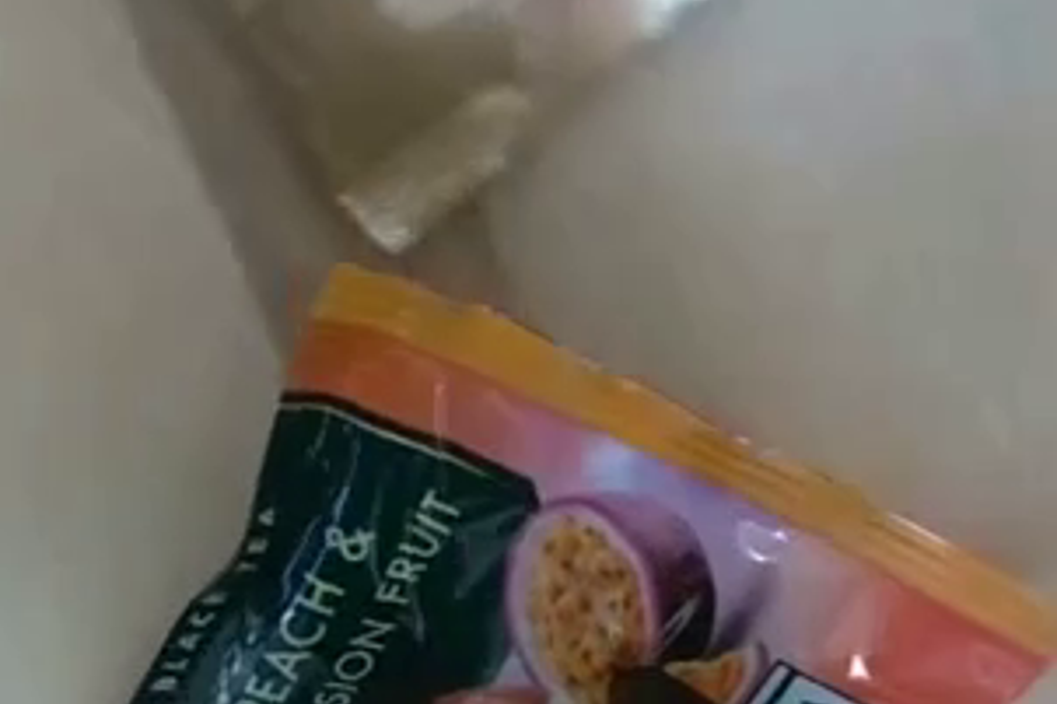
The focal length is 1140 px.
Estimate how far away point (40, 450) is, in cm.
9.3
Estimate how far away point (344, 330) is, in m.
0.09
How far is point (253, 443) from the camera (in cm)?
9.3
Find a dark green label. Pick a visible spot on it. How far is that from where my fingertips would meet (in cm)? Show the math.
Where the fingertips would meet: at (529, 703), depth ~ 10.9 cm
Dark green label: at (362, 586), depth ~ 9.6 cm
Forward = object depth - fingertip depth = 9.6 - 10.9 = -1.3 cm
Right of the fingertips ~ -1.5 cm
Down from the fingertips ~ -1.2 cm
Distance = sqrt(forward**2 + right**2 + down**2) = sqrt((-1.3)**2 + (-1.5)**2 + (-1.2)**2) = 2.3 cm
